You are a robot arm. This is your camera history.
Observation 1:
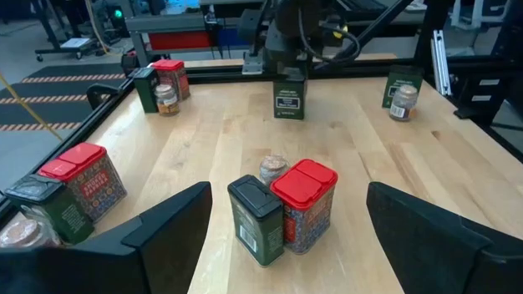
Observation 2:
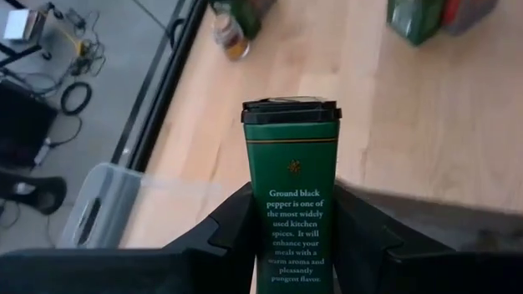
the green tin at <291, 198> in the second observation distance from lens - 8 cm
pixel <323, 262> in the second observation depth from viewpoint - 9 cm
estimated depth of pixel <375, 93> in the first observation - 60 cm
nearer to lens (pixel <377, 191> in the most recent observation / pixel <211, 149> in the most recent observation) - Pixel <377, 191> in the most recent observation
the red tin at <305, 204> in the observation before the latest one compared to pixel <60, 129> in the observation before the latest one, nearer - The red tin at <305, 204> in the observation before the latest one
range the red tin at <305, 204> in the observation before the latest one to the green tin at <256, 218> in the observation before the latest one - 5 cm
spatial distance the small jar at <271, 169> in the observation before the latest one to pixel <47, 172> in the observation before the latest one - 26 cm
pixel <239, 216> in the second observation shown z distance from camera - 7 cm
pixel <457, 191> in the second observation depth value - 25 cm
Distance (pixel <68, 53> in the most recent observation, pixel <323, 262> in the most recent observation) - 294 cm
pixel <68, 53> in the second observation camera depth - 234 cm
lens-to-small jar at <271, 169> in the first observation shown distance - 33 cm
